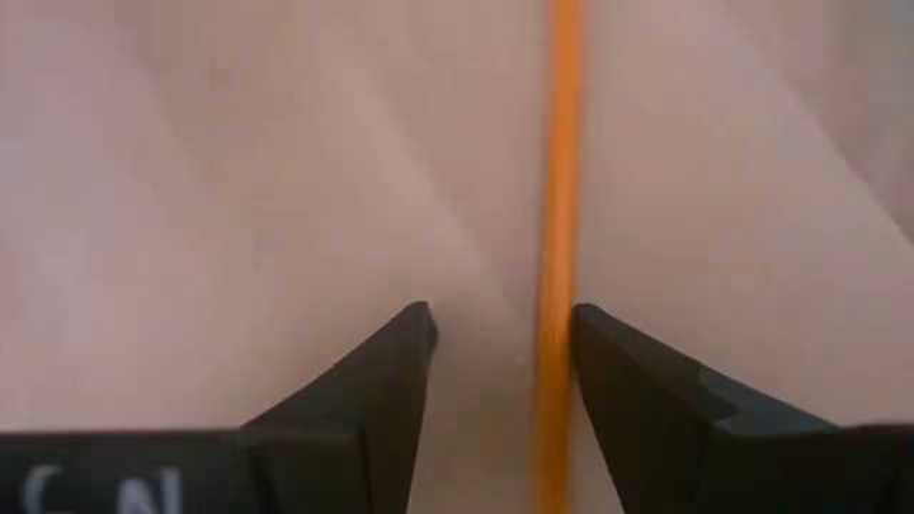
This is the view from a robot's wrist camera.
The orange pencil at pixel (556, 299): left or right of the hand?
right
